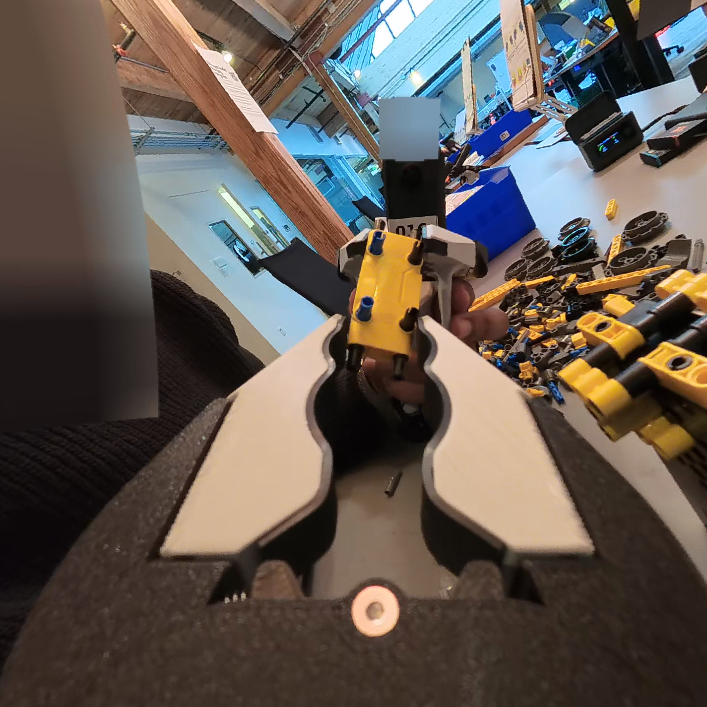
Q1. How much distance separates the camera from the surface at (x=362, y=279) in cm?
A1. around 15.1 centimeters

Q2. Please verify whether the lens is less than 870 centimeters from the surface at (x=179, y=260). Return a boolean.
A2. true

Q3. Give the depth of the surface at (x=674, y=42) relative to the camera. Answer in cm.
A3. around 362.1 centimeters

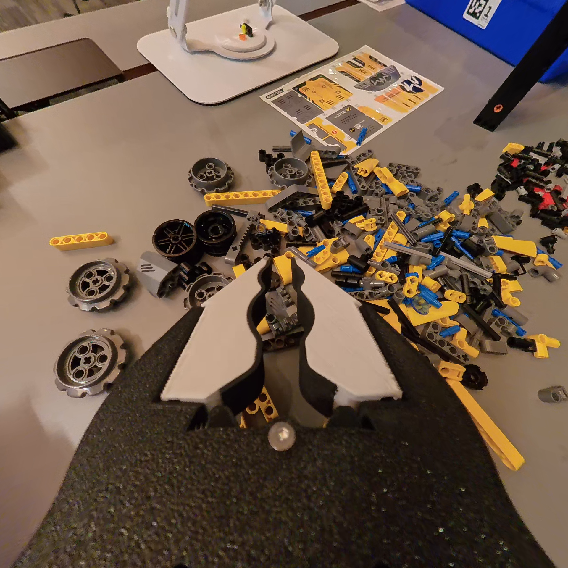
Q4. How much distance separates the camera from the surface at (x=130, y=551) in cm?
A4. around 3.8 centimeters

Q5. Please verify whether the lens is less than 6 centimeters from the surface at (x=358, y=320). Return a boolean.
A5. false

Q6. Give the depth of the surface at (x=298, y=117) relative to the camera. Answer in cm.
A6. around 26.2 centimeters

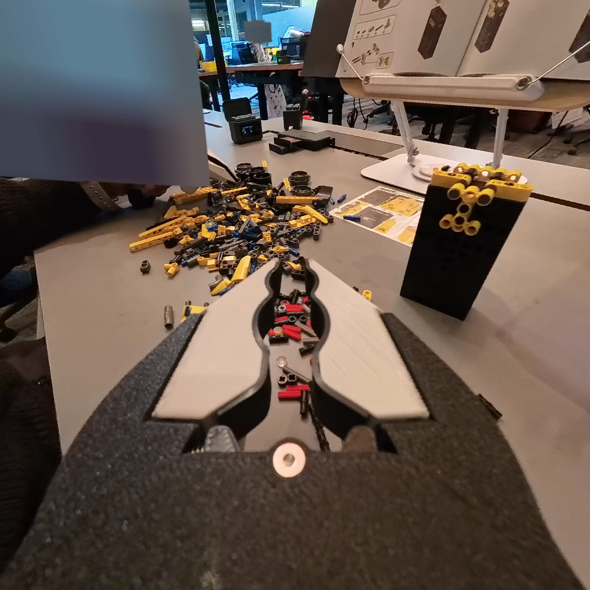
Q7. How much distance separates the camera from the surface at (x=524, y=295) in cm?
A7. around 24.6 centimeters

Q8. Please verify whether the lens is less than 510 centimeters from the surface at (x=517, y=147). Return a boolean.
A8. true

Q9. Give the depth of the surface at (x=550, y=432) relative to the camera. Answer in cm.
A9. around 16.3 centimeters

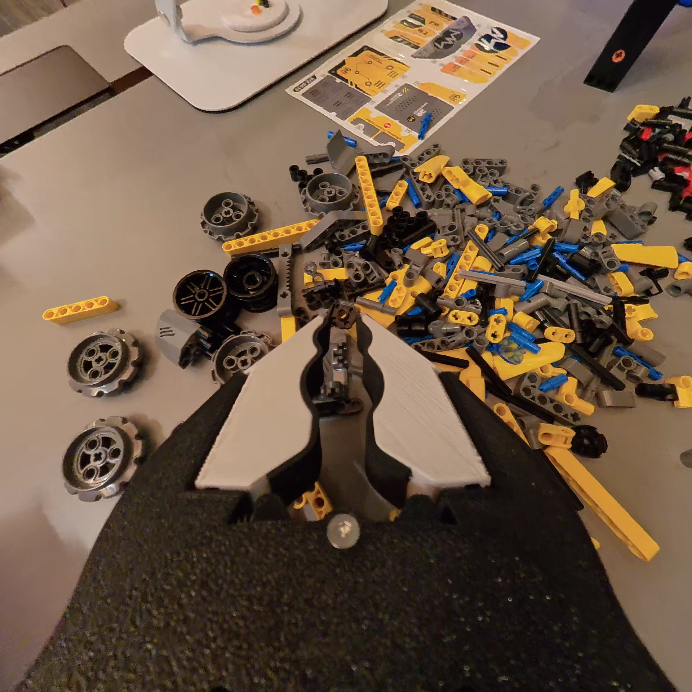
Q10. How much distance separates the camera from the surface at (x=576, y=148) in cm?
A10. around 21.4 centimeters

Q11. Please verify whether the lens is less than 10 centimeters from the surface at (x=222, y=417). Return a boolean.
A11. true

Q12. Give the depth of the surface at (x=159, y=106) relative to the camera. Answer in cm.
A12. around 25.2 centimeters

